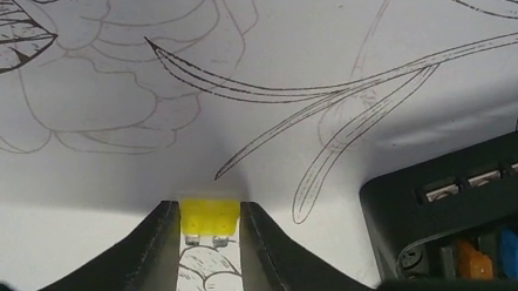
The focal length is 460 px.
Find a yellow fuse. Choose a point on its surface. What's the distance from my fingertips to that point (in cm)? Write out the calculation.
Where the fingertips would meet: pixel (193, 209), depth ≈ 15.0 cm
Yellow fuse: pixel (205, 217), depth ≈ 15.1 cm
Forward = object depth − fingertip depth = 15.1 − 15.0 = 0.1 cm
Right of the fingertips ≈ 0.4 cm
Down from the fingertips ≈ 0.3 cm
Distance = √(forward² + right² + down²) = √(0.1² + 0.4² + 0.3²) = 0.5 cm
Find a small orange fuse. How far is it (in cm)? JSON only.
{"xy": [474, 264], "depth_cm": 12.8}
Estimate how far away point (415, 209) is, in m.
0.131
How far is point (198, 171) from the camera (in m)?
0.146
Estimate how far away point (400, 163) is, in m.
0.148
